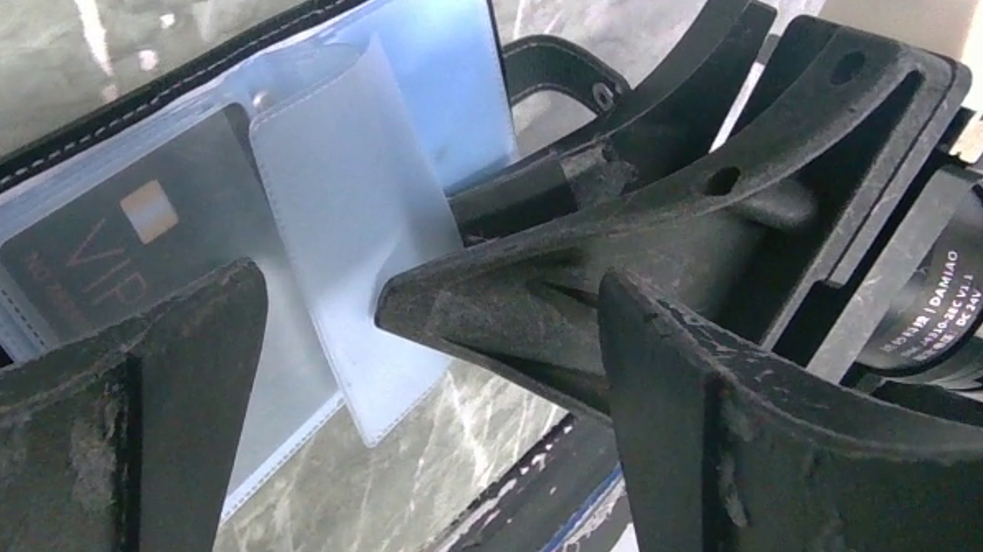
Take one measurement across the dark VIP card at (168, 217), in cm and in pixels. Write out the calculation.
Physical size: about 5.0 cm
Endpoints: (27, 297), (254, 170)
Size in pixels = sqrt((254 - 27)^2 + (297 - 170)^2) = 260 px
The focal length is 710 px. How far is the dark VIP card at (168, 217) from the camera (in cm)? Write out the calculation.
Depth = focal length * physical size / size in pixels = 710 * 5.0 / 260 = 13.7 cm
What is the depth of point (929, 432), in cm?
6.5
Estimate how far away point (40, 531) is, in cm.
6.9
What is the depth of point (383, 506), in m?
0.236
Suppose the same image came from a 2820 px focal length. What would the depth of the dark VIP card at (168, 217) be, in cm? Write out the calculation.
Depth = focal length * physical size / size in pixels = 2820 * 5.0 / 260 = 54.2 cm
